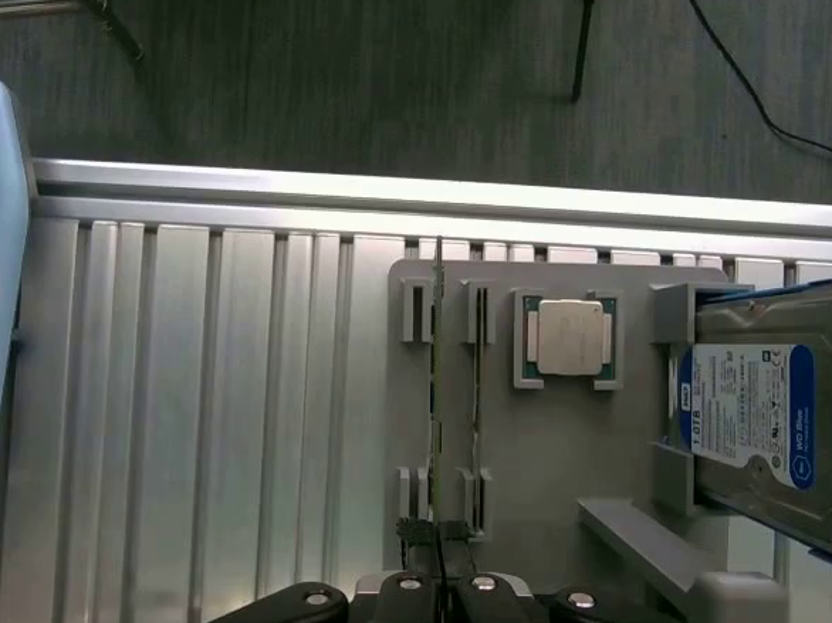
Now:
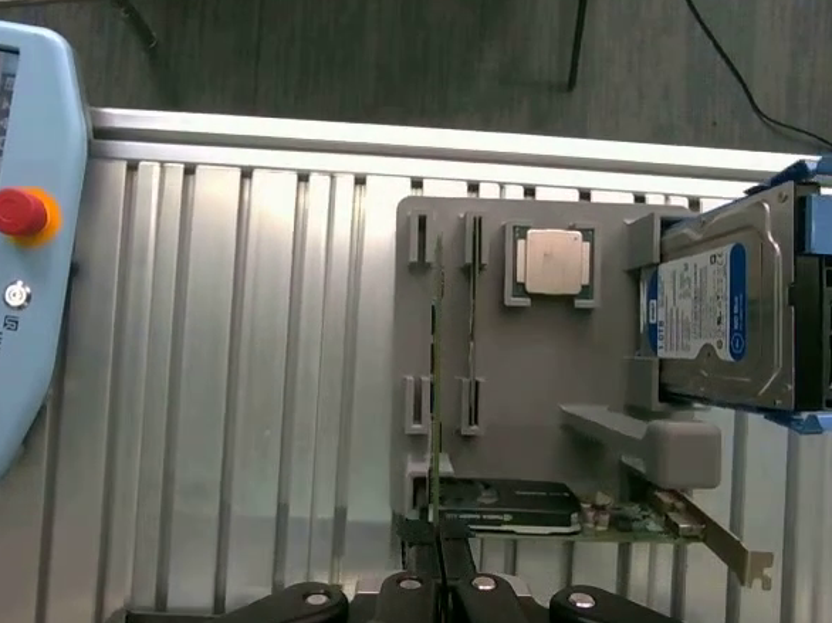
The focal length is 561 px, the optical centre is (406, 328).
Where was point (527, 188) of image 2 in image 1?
[538, 247]
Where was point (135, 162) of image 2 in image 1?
[88, 221]
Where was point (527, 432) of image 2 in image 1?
[539, 530]
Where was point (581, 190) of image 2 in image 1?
[600, 250]
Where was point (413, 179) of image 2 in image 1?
[408, 239]
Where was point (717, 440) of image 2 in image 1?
[784, 605]
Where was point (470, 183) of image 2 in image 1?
[473, 243]
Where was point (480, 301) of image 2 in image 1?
[486, 382]
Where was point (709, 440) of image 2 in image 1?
[775, 606]
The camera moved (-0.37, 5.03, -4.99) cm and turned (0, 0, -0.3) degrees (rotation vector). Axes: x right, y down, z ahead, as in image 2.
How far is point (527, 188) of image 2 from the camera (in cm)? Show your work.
Same point in image 1: (538, 247)
Lens distortion: small
Corrected for the turn = (538, 247) rotated by (0, 0, 0.3) degrees = (538, 248)
Disparity in y = 248 − 188 = 60 px
Pixels from centre = 248 − 328 = -80 px
Depth = (focal length × move down − pixels from centre × move ahead) ÷ disparity = (561 × 5.03 − (-80) × (-4.99)) ÷ 60 = (2821.83 − 399.2) ÷ 60 = 2422.63 ÷ 60 = 40.4 cm
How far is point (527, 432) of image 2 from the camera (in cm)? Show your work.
Same point in image 1: (539, 530)
Lens distortion: small
Corrected for the turn = (539, 530) rotated by (0, 0, 0.3) degrees = (538, 531)
Disparity in y = 531 − 432 = 99 px
Pixels from centre = 531 − 328 = 203 px
Depth = (focal length × move down − pixels from centre × move ahead) ÷ disparity = (561 × 5.03 − 203 × (-4.99)) ÷ 99 = (2821.83 − (-1012.97)) ÷ 99 = 3834.8 ÷ 99 = 38.7 cm
